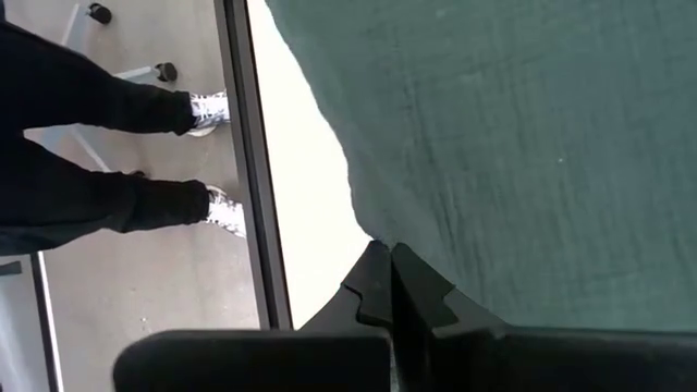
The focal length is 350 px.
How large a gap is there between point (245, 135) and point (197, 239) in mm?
1057

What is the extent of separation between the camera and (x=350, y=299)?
0.069 metres

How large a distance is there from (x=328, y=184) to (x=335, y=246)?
34mm

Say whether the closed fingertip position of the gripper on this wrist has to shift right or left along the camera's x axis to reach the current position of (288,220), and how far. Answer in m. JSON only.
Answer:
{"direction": "left", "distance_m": 0.048}

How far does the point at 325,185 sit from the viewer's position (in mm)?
193

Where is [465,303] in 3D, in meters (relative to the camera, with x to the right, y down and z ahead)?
(0.021, 0.020, 0.068)

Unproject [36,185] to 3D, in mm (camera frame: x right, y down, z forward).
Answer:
(-548, -22, 602)

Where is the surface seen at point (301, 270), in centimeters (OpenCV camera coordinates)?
(-3.0, 4.0, 19.7)

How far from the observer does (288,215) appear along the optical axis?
0.198m

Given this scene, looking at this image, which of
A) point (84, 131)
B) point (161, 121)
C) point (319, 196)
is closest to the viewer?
point (319, 196)

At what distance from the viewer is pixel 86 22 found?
128.4cm

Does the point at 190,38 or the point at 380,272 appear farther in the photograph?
the point at 190,38

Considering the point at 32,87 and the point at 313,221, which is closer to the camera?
the point at 313,221

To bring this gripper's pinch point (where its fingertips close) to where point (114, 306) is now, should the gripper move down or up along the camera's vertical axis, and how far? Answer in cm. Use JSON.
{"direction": "down", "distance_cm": 37.3}

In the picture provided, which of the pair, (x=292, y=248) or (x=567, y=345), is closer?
(x=567, y=345)

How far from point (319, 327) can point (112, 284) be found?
151.7cm

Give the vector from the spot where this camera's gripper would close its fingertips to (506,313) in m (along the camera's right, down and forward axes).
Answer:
(0.051, 0.028, 0.033)

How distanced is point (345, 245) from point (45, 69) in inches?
30.03

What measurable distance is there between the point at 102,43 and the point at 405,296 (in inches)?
64.83

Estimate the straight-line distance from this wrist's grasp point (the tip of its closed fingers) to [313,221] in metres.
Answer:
0.093

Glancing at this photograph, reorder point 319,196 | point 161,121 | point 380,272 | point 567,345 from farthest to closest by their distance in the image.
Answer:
1. point 161,121
2. point 319,196
3. point 380,272
4. point 567,345

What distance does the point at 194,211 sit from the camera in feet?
3.181

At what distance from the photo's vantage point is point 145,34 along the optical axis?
1.237m

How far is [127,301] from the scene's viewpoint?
4.096ft

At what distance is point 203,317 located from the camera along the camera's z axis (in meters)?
1.156

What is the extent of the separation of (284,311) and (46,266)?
165.6 cm

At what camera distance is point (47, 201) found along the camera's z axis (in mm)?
621
